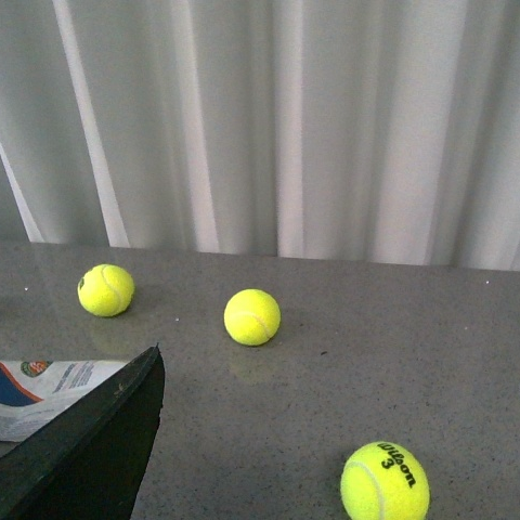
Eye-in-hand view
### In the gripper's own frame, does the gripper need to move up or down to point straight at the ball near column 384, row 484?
down

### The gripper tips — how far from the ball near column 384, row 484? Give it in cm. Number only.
25.7

